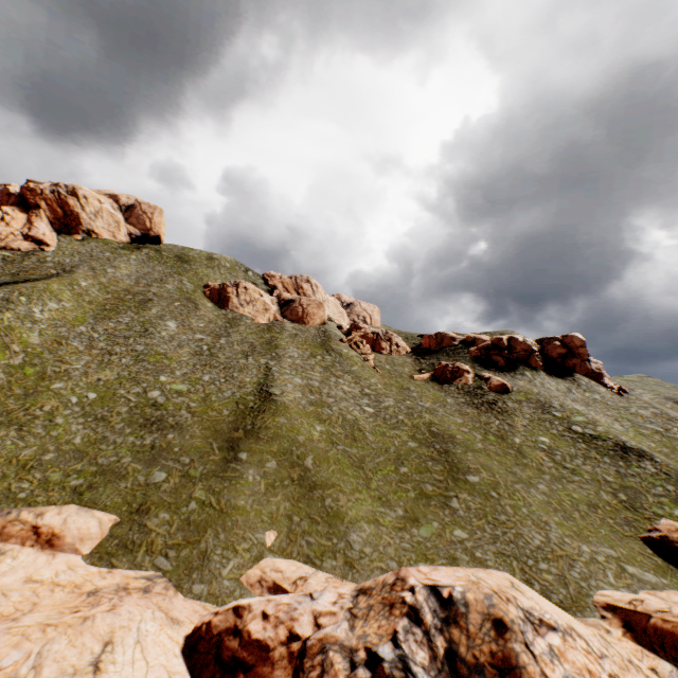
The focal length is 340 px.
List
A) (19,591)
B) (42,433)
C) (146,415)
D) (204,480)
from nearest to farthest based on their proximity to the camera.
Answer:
(19,591) < (204,480) < (42,433) < (146,415)

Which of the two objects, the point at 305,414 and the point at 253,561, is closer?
the point at 253,561

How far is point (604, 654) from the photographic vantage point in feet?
47.3

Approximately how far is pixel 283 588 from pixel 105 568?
405 inches

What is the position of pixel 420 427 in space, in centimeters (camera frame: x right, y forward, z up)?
(959, 4012, -1047)

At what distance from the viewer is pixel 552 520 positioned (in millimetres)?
27172

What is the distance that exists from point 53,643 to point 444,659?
1397cm

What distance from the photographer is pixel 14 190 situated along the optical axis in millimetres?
67312

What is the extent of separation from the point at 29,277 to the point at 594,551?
7686 cm

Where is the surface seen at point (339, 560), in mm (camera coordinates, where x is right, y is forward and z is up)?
(34, 21750, -14239)

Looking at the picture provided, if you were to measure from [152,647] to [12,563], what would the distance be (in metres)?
10.8

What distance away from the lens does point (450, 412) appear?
4469 centimetres

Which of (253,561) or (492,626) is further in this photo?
(253,561)

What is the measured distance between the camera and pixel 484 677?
12.2 meters

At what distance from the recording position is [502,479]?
31.2 meters

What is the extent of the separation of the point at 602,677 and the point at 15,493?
112 feet

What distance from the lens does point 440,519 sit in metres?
26.1

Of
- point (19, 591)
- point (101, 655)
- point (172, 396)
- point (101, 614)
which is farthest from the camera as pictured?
point (172, 396)

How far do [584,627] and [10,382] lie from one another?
47.1 meters

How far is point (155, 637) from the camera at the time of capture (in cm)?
1361

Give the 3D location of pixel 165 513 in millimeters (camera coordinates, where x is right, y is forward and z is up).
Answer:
(-11943, 23375, -12016)

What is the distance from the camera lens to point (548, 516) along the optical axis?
27.5 metres

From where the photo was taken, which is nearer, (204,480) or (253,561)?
(253,561)
